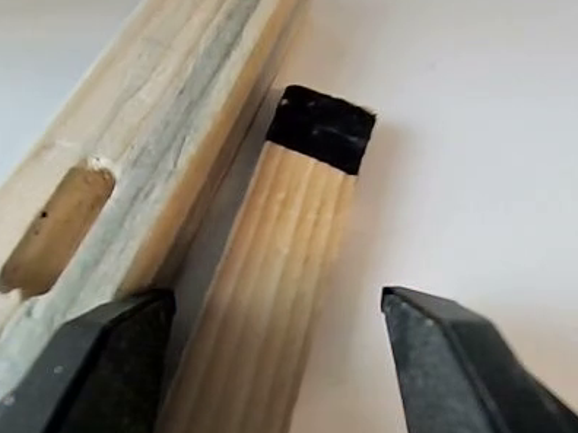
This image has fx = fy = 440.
66 millimeters — is the loose leg @ x=149, y=102 closer than that to the camera? Answer yes or no.
=> No.
What depth does the camera see the point at x=304, y=264 at?
=> About 109 millimeters.
The point at x=213, y=422 — depth?
=> About 87 millimeters.
From the loose leg @ x=149, y=102, how far is the point at x=308, y=222?
=> About 50 millimeters.
